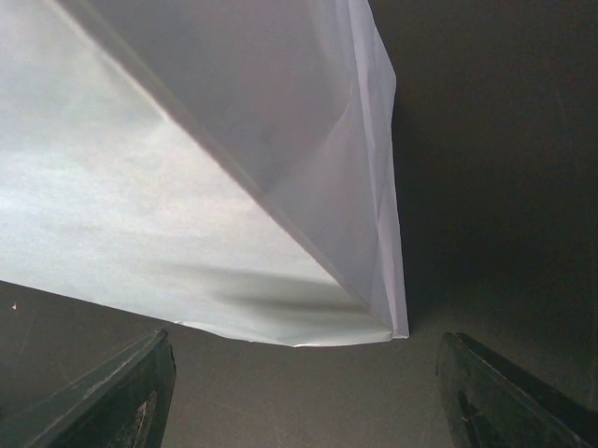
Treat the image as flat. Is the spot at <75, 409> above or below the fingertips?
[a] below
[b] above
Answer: a
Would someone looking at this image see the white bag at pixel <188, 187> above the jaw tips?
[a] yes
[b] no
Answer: a
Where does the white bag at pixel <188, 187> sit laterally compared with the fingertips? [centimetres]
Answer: Left by 1.5 cm
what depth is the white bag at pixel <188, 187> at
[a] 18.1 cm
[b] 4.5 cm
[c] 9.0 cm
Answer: b
